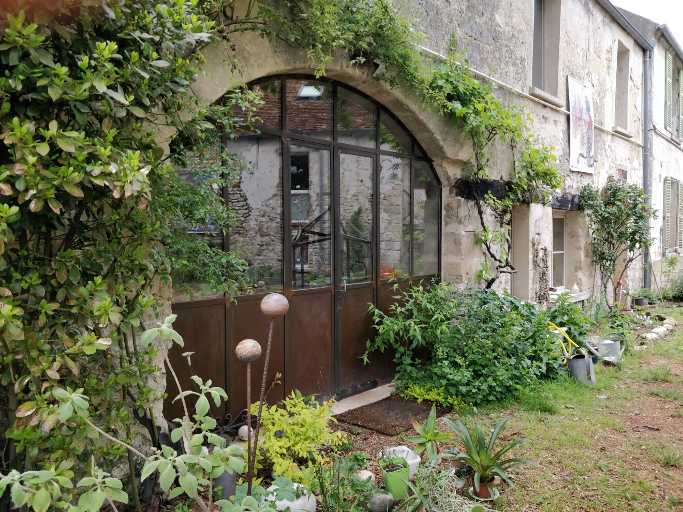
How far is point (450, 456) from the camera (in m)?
2.942
